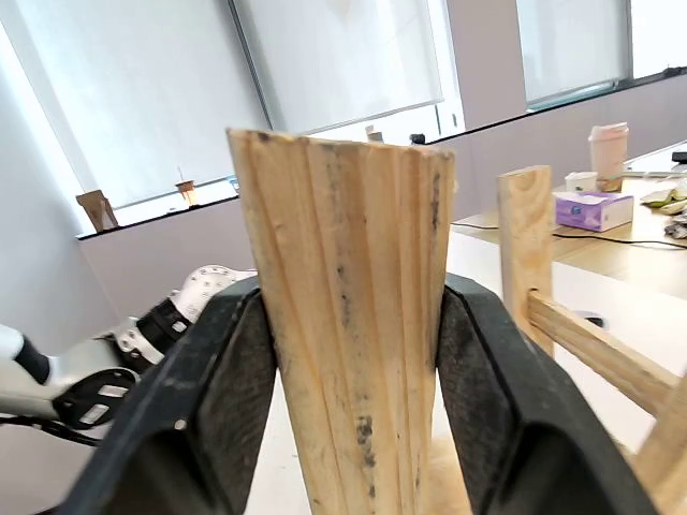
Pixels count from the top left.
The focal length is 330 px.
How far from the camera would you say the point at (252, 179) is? 6.4 cm
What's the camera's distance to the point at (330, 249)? 6.8 cm
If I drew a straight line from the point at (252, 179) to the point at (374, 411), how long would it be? 6.2 cm
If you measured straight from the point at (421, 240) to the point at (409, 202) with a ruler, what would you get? 0.9 cm
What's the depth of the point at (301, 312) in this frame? 7.3 cm
